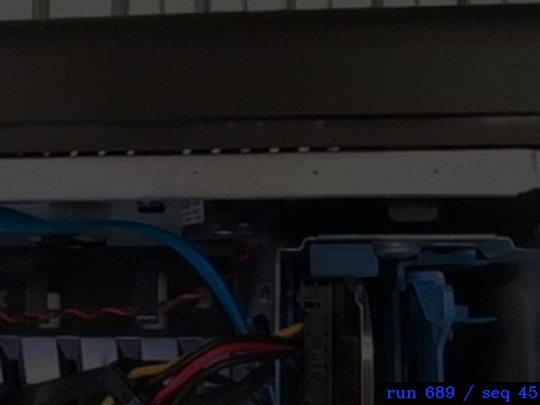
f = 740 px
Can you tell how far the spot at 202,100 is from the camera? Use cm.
17.9cm

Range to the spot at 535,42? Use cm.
18.2cm

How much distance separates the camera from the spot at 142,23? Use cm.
18.6cm

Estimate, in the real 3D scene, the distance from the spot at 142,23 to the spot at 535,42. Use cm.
9.3cm

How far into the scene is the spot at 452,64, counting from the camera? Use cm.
18.1cm

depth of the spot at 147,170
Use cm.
17.8cm

